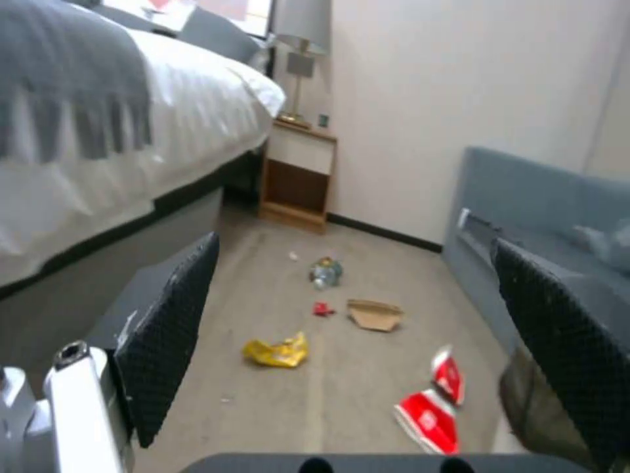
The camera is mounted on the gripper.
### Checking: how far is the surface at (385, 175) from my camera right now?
~2045 mm

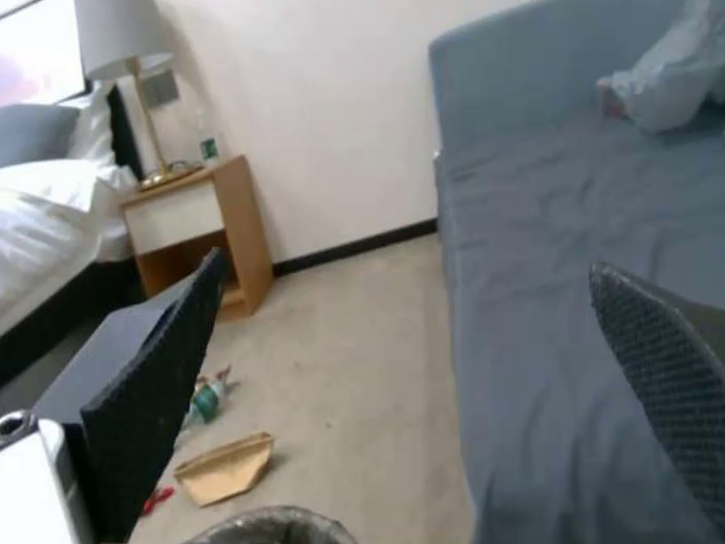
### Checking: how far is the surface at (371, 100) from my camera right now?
~1654 mm

